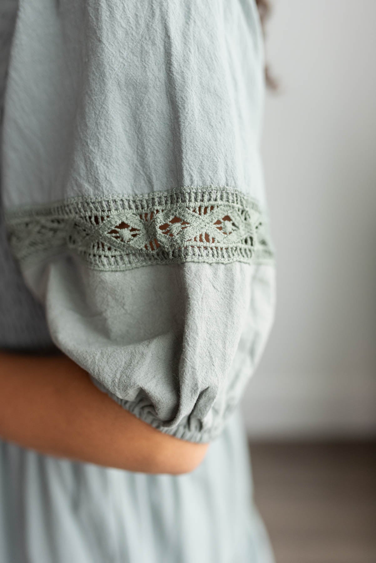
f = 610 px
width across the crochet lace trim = 45 millimeters
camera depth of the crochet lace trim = 405 millimeters
